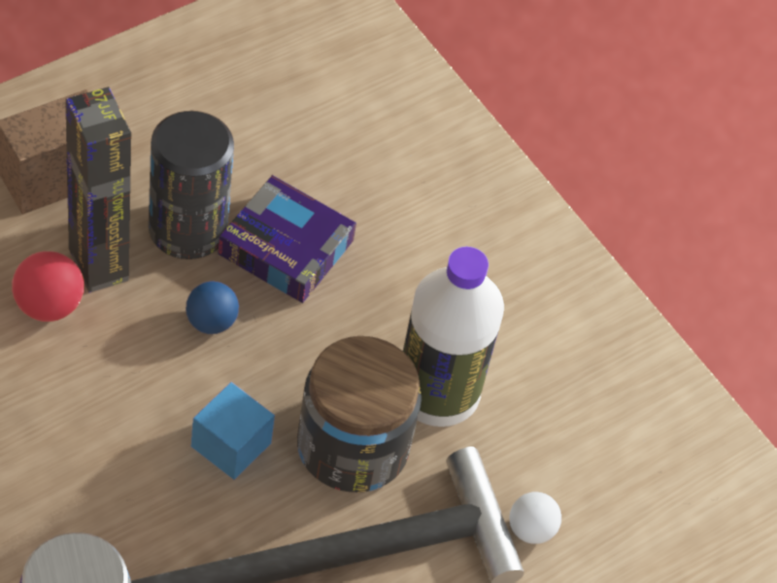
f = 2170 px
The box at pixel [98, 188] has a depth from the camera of five feet.
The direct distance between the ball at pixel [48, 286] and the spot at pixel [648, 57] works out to five feet.
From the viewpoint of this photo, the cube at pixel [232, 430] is five feet away.
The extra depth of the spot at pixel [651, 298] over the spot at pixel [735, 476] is three feet.
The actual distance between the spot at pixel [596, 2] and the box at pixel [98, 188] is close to five feet.
